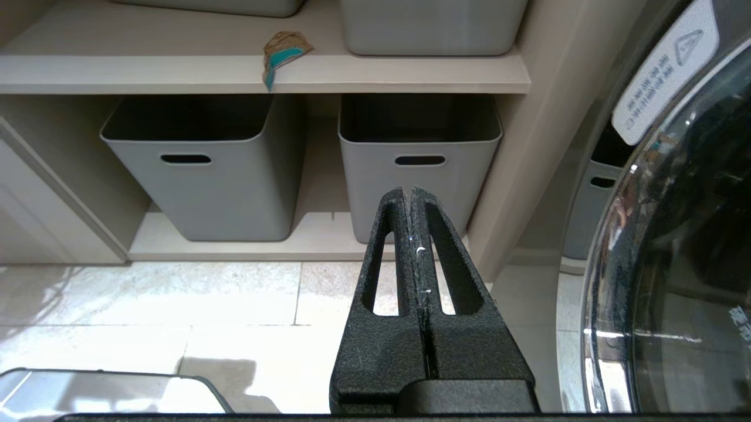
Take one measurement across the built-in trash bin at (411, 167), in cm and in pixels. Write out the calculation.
Physical span ≈ 23.5 cm
Edge pixels: (344, 168), (488, 166)
Apparent span = √((488 − 344)² + (168 − 166)²) = 144 px
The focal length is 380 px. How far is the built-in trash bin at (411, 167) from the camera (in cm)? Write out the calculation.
Distance from the camera = focal length × physical span ÷ apparent span = 380 × 23.5 ÷ 144 = 62.0 cm
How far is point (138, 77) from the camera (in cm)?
49.4
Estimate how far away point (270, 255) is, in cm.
82.4
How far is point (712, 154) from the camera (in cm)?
24.1
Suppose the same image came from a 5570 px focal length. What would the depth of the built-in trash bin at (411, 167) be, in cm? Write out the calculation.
Distance from the camera = focal length × physical span ÷ apparent span = 5570 × 23.5 ÷ 144 = 909.0 cm
